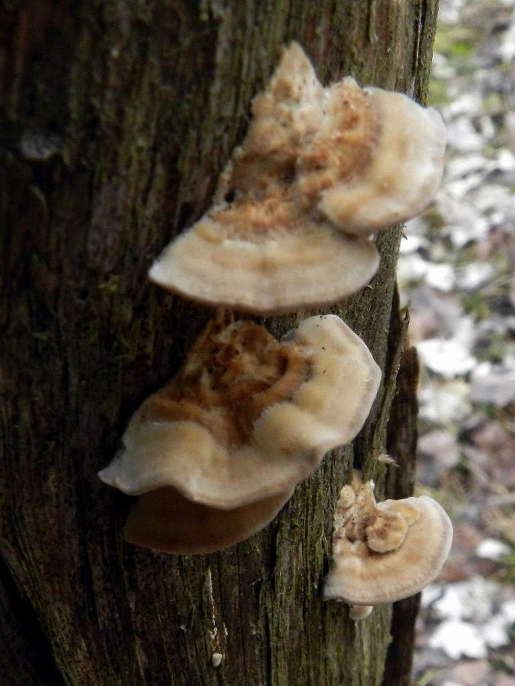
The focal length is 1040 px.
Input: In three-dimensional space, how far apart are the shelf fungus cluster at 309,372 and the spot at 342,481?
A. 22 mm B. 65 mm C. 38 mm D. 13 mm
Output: B
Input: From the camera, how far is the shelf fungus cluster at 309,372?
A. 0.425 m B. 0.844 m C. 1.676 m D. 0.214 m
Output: D
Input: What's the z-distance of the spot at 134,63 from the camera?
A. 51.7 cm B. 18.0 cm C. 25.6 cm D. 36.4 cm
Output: B
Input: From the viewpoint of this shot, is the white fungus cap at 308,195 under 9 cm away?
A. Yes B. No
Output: B
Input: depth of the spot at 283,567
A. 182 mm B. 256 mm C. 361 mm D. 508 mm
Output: B
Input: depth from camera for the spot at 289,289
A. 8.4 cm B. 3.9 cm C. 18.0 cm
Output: C
